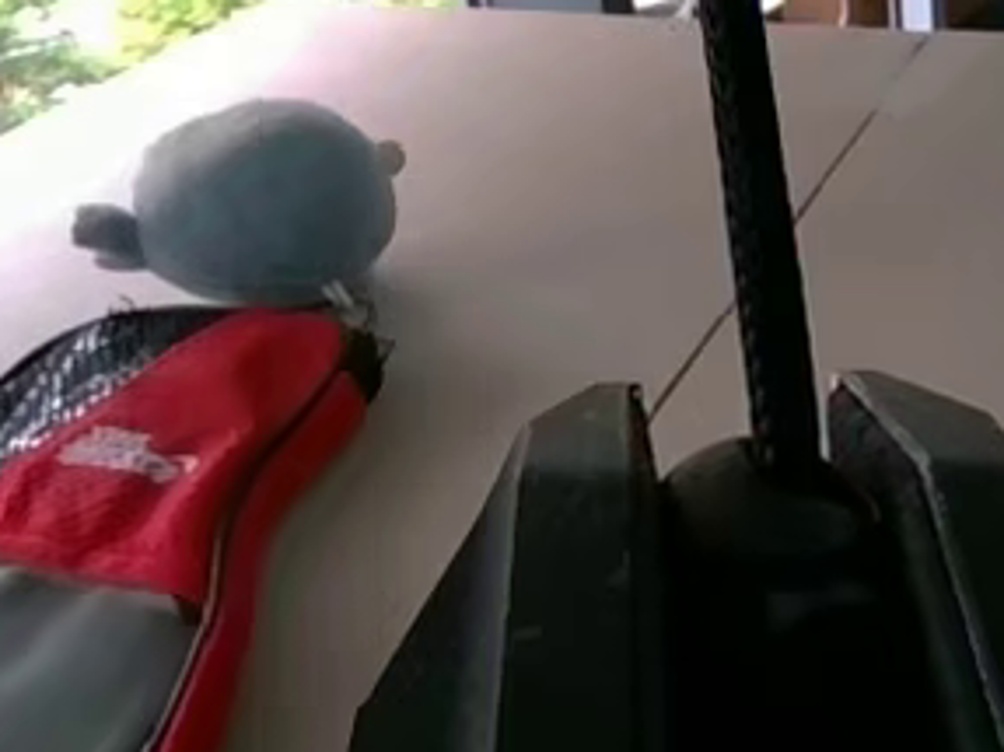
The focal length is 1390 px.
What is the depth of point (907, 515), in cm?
7.6
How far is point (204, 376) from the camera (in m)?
0.366
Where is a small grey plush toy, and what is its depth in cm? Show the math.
Position in the image: (260, 201)
Edge pixels: (137, 183), (393, 221)
Size in the image = sqrt((393 - 137)^2 + (221 - 183)^2) = 259 px
Actual size: about 7.7 cm
Distance from the camera = focal length * actual size / size in the image = 1390 * 7.7 / 259 = 41.3 cm
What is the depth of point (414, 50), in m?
0.689
